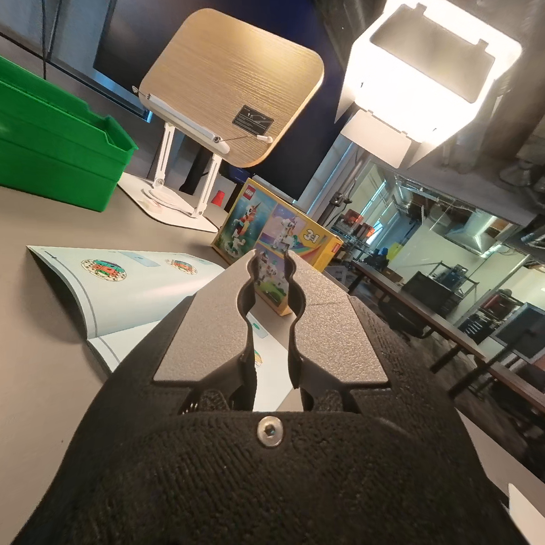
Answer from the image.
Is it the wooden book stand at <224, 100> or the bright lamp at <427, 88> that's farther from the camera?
wooden book stand
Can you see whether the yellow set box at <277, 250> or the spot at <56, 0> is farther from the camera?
spot at <56, 0>
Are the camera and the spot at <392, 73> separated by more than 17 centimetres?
yes
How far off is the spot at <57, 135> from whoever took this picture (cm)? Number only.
24.1
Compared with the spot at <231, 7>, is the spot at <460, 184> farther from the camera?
yes
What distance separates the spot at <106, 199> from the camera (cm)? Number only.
30.6
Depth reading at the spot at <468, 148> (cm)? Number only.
323.2
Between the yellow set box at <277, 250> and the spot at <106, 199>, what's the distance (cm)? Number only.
24.3
